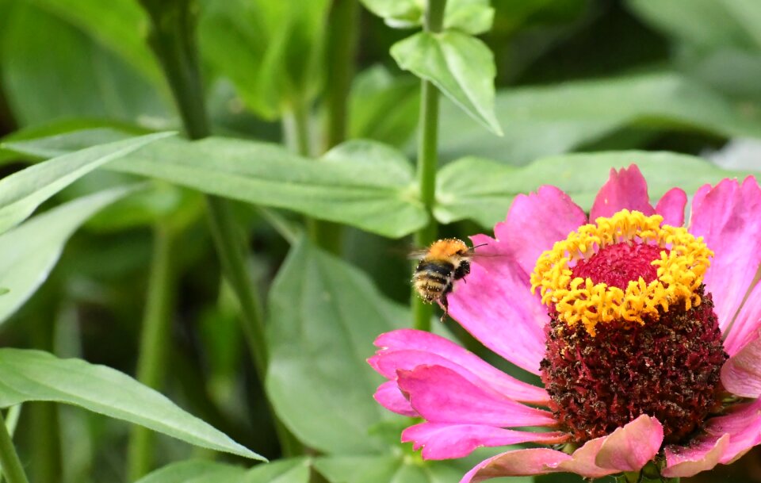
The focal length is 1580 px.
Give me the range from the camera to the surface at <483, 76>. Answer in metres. 0.248 metres.
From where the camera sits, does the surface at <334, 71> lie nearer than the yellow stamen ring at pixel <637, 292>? No.
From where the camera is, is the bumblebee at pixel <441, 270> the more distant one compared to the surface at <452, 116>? No.
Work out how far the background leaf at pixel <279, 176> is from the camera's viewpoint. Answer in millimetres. 269 millimetres.
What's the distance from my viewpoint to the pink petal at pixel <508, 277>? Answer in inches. 9.8 inches.
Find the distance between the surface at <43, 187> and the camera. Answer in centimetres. 21.5 centimetres.
